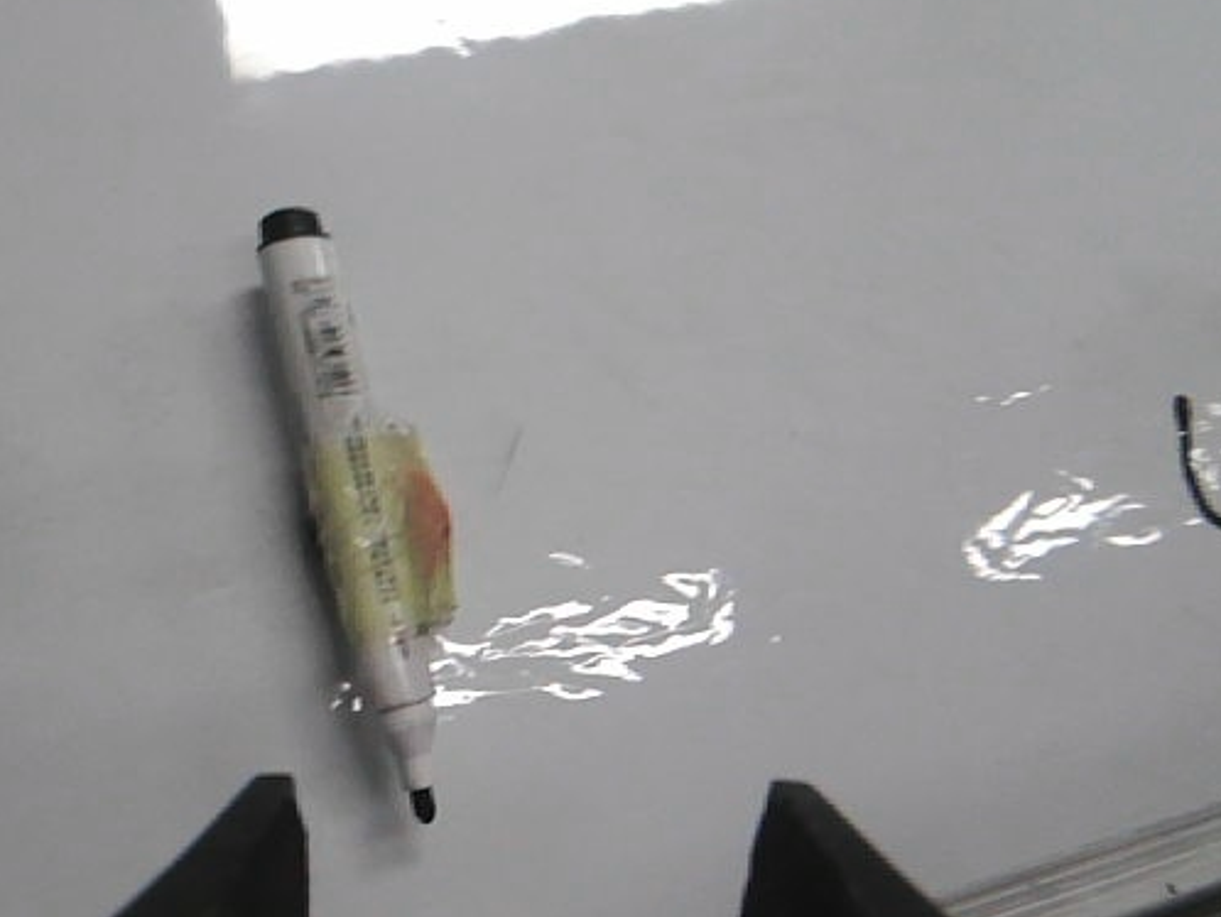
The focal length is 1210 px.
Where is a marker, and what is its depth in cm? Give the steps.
Location: (378, 508)
Opposite edges: (304, 208), (434, 729)
Apparent span = √((434 − 304)² + (729 − 208)²) = 537 px
Actual span ≈ 10.9 cm
Distance from the camera = focal length × actual span / apparent span = 1210 × 10.9 / 537 = 24.6 cm
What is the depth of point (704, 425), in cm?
28.7
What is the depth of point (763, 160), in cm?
29.4
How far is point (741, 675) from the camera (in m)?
0.28
